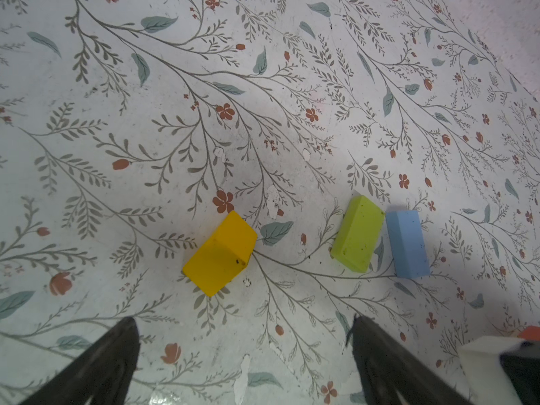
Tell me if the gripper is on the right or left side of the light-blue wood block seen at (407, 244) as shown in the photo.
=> left
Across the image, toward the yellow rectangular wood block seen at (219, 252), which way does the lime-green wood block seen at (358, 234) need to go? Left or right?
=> left
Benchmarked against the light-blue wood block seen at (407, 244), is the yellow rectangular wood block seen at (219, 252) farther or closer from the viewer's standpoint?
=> closer
